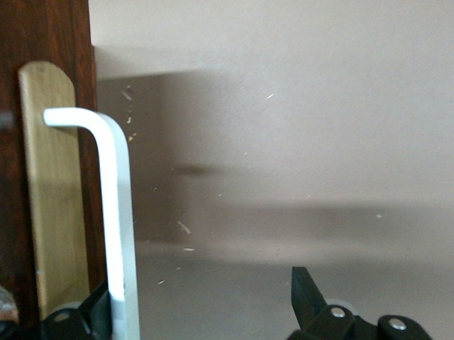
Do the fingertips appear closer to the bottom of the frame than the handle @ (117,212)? yes
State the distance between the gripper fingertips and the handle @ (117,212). 3.0 inches
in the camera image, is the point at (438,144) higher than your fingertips yes
